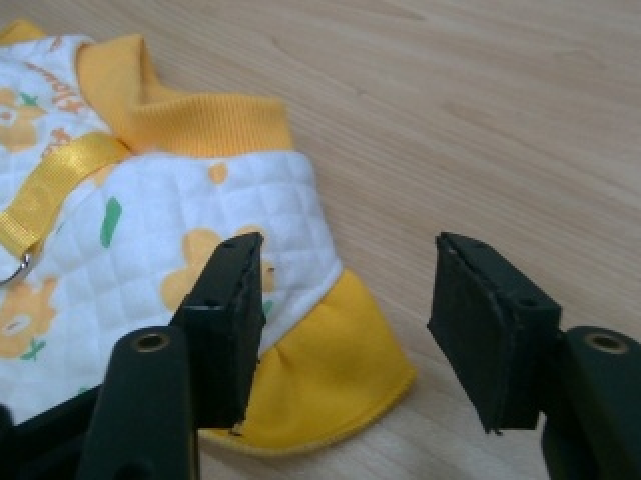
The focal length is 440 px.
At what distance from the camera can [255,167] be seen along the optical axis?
5.55 inches

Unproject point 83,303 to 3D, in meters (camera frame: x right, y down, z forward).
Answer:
(-0.071, 0.019, 0.129)

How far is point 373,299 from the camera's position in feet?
0.421

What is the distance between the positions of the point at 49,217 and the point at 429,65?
0.538 feet

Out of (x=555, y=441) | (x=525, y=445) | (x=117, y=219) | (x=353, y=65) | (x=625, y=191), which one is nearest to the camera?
(x=555, y=441)

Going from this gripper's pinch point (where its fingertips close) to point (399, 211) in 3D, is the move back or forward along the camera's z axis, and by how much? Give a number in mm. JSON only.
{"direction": "forward", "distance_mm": 40}

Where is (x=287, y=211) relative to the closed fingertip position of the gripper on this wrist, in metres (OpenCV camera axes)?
(-0.017, -0.015, 0.021)

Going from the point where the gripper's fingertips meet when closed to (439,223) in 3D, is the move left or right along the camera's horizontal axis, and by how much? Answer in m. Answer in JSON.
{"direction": "right", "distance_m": 0.034}

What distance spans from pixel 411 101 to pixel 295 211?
82 millimetres

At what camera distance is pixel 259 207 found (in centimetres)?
13.0

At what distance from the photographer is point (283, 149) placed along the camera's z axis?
14.7 cm

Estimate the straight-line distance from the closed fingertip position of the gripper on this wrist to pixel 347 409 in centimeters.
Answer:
3.9

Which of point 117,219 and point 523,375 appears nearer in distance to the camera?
point 523,375

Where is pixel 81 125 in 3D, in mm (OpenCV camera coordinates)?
(-84, -41, 151)

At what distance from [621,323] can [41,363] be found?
6.58 inches

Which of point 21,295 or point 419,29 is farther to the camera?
point 419,29

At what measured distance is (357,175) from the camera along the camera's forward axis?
162 millimetres

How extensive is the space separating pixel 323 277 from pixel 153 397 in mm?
75

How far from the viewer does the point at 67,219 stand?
0.450ft

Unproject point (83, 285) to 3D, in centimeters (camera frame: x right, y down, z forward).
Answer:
(-7.2, 1.4, 13.0)

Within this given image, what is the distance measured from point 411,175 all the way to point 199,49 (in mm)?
124

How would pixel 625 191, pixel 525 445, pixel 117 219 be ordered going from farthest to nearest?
pixel 625 191
pixel 117 219
pixel 525 445

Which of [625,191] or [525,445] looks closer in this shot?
[525,445]

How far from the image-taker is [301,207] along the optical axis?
0.139 meters

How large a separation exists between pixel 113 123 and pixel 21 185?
0.037 m

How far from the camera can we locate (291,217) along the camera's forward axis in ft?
0.433

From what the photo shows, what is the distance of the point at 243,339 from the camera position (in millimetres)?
78
